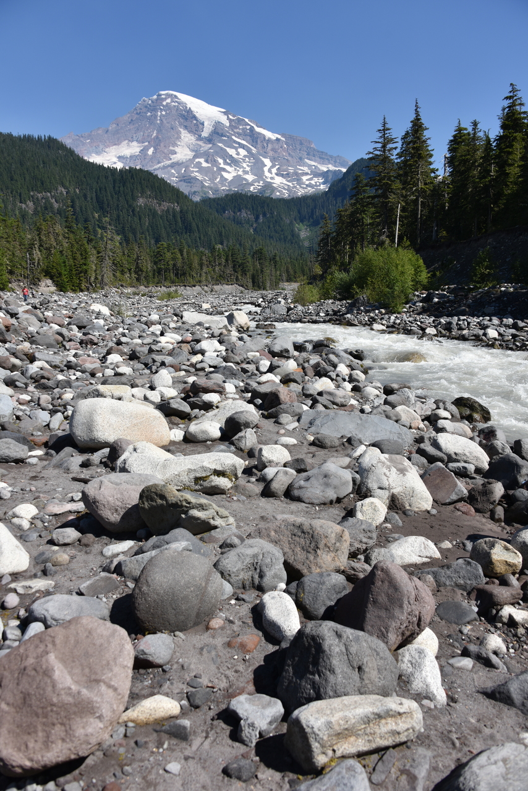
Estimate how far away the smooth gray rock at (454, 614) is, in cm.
267.6
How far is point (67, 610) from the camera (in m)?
2.669
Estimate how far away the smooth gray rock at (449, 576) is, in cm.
337.0
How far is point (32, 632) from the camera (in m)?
2.417
